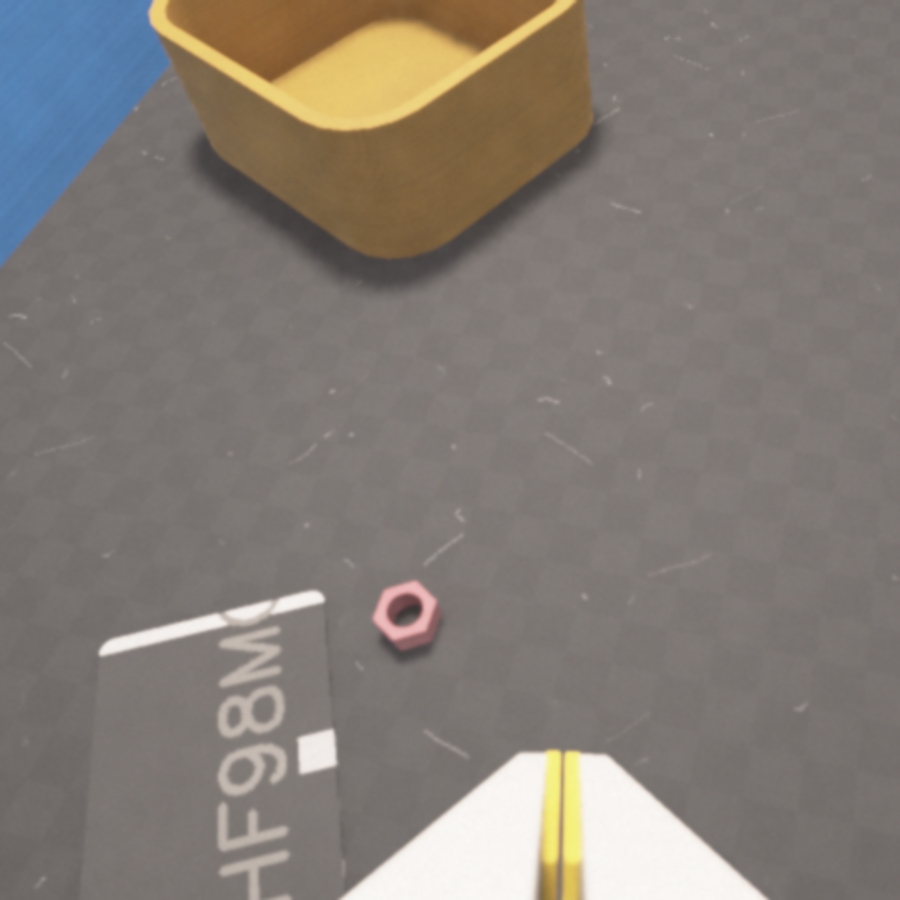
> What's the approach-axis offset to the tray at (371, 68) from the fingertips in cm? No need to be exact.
22 cm
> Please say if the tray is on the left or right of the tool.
left
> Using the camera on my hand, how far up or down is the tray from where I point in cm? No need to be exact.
up 18 cm
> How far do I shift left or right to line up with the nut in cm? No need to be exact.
left 4 cm
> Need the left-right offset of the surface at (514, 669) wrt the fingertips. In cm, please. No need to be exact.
left 1 cm
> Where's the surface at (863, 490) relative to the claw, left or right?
right
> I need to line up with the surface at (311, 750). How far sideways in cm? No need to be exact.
left 6 cm
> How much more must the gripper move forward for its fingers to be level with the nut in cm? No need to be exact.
8 cm
